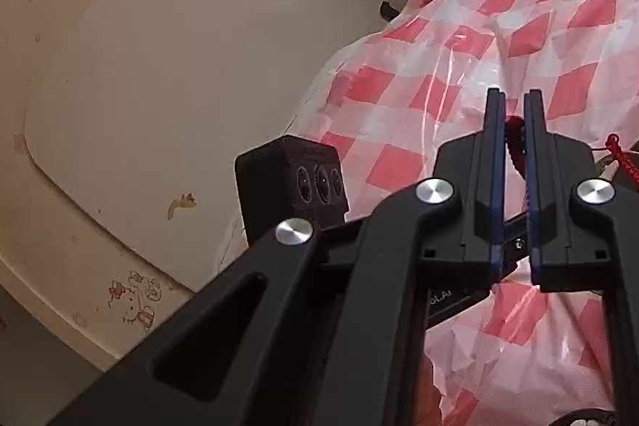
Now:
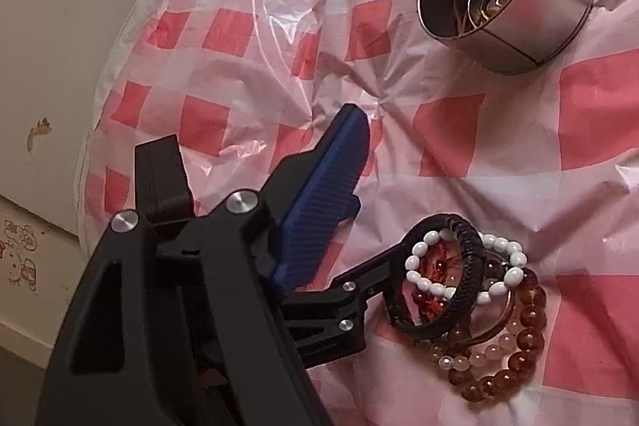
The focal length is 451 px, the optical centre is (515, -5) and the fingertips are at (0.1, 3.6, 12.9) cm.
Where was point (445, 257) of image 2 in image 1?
out of view
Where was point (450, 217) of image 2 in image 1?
[600, 412]
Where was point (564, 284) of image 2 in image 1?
out of view
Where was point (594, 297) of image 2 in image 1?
out of view
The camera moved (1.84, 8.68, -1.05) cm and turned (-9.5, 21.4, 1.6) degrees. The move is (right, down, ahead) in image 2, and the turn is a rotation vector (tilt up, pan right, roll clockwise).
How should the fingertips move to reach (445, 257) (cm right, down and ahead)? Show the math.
Match in image 1: out of view, so can't triangulate
Depth ≈ 21.1 cm
Right of the camera ≈ -3.8 cm
Down from the camera ≈ 14.1 cm
From the fingertips = (right, down, depth) - fingertips = (-3.8, 14.1, 21.1) - (0.1, 3.6, 12.9) = (-3.9, 10.5, 8.2) cm
Between the fingers? no
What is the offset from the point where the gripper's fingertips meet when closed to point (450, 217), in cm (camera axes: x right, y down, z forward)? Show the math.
Match in image 1: (600, 412)
Lens distortion: too large to triangulate
Depth ≈ 21.6 cm
Right of the camera ≈ -3.5 cm
Down from the camera ≈ 11.8 cm
From the fingertips = (right, down, depth) - fingertips = (-3.5, 11.8, 21.6) - (0.1, 3.6, 12.9) = (-3.6, 8.2, 8.7) cm
Between the fingers? no
